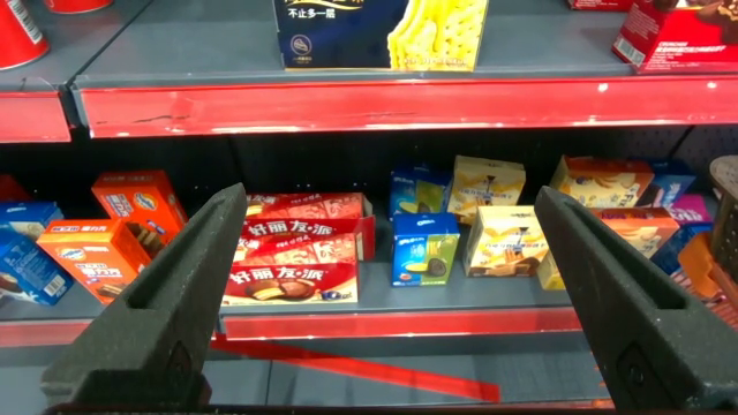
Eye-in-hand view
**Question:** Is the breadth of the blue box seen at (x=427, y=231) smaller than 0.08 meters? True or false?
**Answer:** false

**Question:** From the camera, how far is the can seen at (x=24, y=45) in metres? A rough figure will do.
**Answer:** Somewhere near 0.33 meters.

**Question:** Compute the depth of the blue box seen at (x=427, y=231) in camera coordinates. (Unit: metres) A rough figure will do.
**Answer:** The blue box seen at (x=427, y=231) sits about 0.57 meters away.

